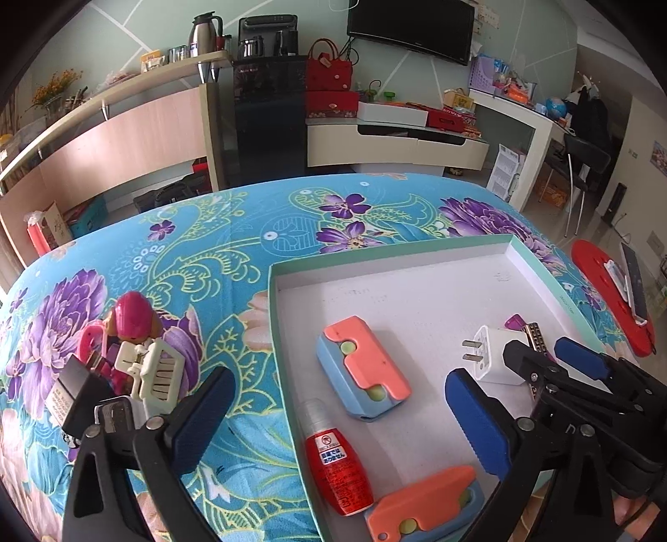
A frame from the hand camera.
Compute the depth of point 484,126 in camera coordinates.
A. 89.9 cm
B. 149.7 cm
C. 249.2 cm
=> B.
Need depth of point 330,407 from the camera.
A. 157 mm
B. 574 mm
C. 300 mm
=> A.
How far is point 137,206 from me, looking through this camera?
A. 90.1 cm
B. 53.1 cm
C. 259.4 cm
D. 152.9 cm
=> A.
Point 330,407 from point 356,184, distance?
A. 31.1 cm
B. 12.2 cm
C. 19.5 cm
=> A.
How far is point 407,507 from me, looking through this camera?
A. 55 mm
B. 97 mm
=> B.
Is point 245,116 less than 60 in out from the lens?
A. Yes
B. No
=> A.
